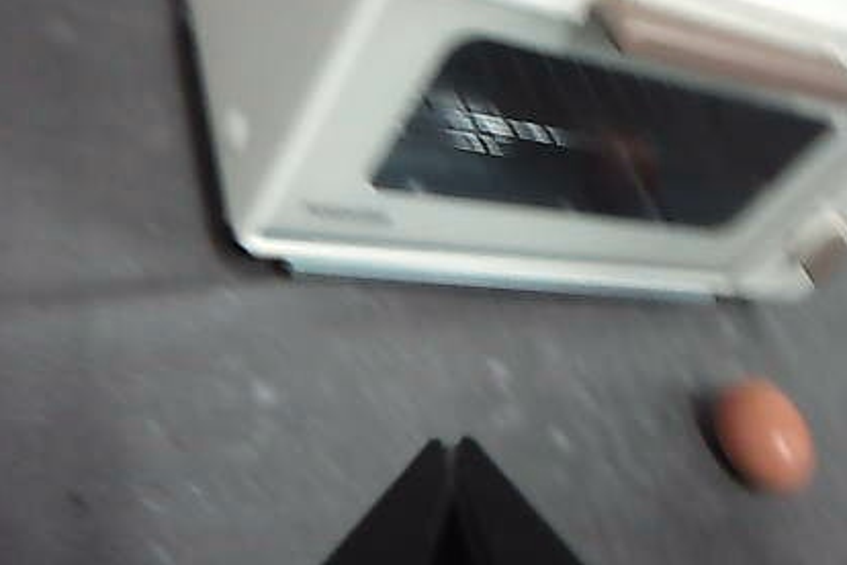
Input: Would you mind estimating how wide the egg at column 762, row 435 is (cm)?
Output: About 4.6 cm, judging by the image.
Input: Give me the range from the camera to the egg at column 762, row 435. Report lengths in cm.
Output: The egg at column 762, row 435 sits about 47.8 cm away.
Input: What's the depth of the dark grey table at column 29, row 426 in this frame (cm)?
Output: 32.9 cm or so.
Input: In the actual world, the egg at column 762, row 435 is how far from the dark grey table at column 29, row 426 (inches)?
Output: About 13.5 in, straight-line.
